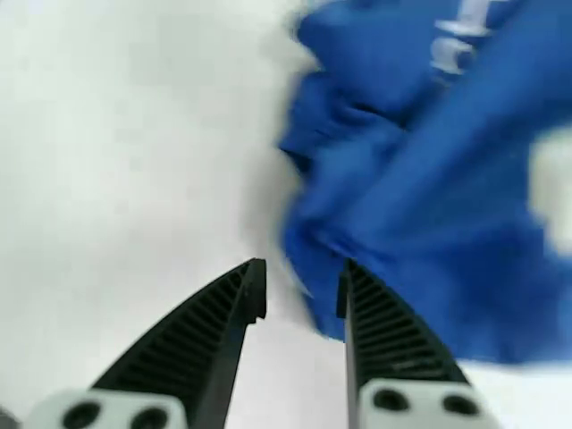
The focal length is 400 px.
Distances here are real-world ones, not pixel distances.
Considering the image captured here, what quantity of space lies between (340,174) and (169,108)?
10.5 cm

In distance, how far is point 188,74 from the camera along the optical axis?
0.691 ft

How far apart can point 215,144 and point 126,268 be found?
0.09 m

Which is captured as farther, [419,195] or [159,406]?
[419,195]

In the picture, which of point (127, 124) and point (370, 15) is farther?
point (127, 124)

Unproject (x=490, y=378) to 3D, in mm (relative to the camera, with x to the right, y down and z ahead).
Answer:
(100, 80, 197)

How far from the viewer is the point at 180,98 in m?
0.21

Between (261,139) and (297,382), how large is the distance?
129 millimetres

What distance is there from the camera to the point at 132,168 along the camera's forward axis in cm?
22.0

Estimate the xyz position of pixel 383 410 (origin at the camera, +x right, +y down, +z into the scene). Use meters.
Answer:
(0.018, 0.036, 0.074)

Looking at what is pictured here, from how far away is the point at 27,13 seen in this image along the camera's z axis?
0.737 feet

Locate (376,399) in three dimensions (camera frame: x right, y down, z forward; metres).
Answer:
(0.017, 0.034, 0.075)

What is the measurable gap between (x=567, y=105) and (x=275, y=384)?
0.19 m

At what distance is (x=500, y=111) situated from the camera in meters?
0.16

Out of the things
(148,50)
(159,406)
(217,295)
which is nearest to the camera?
(159,406)

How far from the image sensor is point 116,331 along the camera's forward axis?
0.23 m

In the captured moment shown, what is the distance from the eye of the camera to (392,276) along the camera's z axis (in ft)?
0.60

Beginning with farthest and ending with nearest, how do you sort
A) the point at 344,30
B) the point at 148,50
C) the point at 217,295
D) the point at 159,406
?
the point at 148,50 → the point at 344,30 → the point at 217,295 → the point at 159,406

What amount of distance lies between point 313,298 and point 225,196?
0.232 ft

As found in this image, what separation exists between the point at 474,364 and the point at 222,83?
18.8cm

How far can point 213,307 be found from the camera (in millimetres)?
107

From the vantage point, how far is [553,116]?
167 mm
